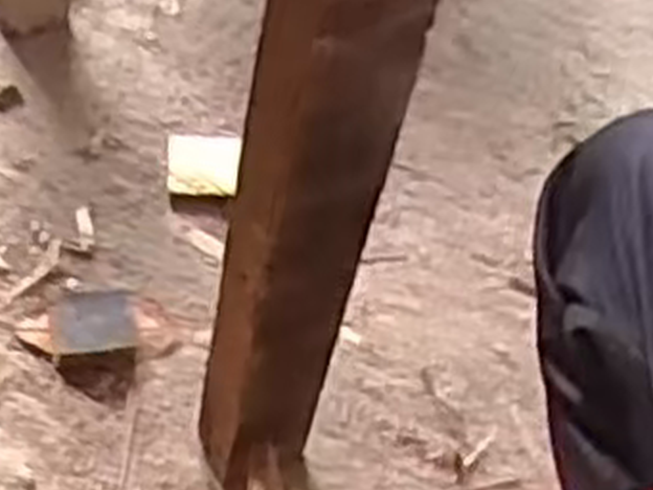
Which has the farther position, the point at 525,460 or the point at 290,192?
the point at 525,460

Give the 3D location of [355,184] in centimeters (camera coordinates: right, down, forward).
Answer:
(1.2, -2.8, 63.3)

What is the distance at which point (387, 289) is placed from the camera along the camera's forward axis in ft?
3.16

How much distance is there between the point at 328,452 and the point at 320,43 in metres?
0.39

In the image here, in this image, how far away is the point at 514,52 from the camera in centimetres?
114.0

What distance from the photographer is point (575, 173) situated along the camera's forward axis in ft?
2.24

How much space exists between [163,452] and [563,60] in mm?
493

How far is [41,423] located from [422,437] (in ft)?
0.83

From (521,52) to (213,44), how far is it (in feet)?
0.85

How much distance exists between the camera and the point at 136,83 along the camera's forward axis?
3.438 feet

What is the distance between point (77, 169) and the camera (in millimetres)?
986

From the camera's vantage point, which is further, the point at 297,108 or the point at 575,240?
the point at 575,240

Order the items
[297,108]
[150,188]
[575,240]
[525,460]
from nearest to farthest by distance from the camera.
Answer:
[297,108] → [575,240] → [525,460] → [150,188]

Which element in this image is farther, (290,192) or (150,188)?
(150,188)

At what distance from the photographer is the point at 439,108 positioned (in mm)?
1077

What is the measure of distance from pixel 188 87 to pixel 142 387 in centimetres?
28.1

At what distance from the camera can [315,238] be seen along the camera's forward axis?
64.9cm

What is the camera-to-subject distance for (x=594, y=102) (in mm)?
1115

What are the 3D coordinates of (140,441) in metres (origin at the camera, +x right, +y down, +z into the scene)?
(-0.123, 0.131, 0.861)

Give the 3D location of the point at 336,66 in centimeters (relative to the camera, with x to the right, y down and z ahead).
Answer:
(0.3, -7.4, 55.6)

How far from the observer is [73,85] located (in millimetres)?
1045

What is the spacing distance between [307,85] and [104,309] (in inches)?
15.39

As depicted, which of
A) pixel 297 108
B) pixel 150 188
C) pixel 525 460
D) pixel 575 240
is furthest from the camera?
pixel 150 188
